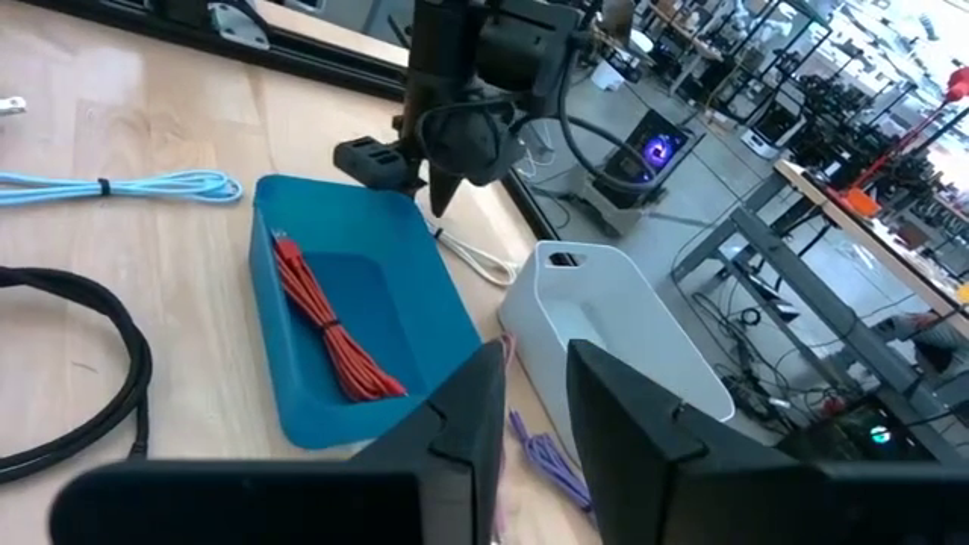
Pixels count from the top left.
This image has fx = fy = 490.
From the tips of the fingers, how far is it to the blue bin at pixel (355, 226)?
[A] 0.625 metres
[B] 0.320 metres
B
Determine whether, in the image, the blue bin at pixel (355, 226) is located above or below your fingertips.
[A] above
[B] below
A
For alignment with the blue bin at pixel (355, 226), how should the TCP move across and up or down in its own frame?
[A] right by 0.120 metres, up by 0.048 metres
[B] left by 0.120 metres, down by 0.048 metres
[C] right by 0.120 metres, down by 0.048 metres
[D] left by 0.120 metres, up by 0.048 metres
B
